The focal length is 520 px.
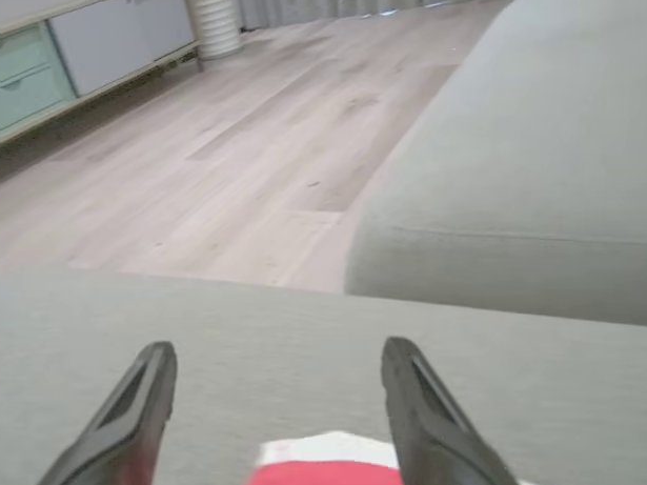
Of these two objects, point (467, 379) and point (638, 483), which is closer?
point (638, 483)

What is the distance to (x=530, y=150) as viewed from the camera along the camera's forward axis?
0.552 metres

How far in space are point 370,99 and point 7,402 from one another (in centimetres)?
190.1

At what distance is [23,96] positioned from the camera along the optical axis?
81.11 inches

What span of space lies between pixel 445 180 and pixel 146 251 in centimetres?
93.1

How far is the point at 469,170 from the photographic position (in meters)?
0.549

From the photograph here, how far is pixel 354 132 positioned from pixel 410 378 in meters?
1.734

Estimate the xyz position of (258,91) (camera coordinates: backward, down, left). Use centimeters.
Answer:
(-249.6, -69.4, 30.8)

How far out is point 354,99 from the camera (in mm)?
2102

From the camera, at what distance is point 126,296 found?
420mm

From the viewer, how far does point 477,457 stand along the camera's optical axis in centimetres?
7.6

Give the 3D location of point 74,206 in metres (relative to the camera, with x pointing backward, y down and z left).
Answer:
(-1.653, -0.120, 0.815)

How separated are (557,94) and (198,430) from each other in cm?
58.4

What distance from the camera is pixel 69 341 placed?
0.363 meters

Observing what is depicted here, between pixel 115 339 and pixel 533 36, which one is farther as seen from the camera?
pixel 533 36

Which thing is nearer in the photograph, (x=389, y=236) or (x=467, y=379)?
(x=467, y=379)

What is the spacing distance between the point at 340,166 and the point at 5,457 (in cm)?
135.0

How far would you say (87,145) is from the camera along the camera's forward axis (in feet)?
7.350

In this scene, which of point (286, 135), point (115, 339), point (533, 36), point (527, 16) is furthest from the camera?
point (286, 135)

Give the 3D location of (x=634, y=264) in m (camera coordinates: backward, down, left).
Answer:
(-0.438, 0.019, -0.248)

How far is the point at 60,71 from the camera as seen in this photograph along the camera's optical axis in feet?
7.248

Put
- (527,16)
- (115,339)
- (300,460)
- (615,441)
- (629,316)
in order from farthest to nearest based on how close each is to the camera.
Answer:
1. (527,16)
2. (629,316)
3. (115,339)
4. (615,441)
5. (300,460)

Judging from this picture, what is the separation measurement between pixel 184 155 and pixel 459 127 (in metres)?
1.414
